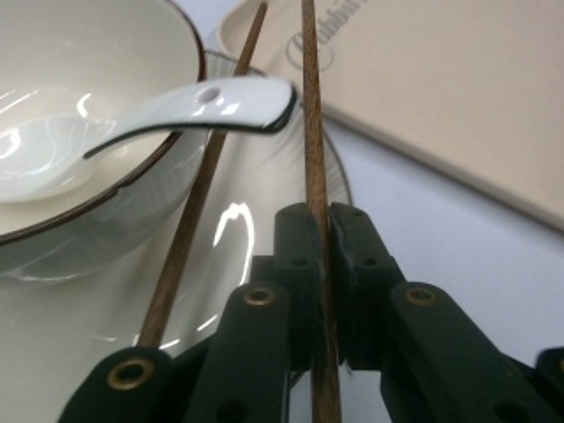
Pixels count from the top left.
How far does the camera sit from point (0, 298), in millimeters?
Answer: 138 mm
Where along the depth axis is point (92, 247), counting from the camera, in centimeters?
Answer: 9.9 cm
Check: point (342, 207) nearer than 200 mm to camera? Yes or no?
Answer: Yes
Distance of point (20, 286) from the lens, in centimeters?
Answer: 10.5 cm
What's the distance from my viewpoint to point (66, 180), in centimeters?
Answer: 13.9 cm
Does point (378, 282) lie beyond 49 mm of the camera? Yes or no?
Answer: Yes
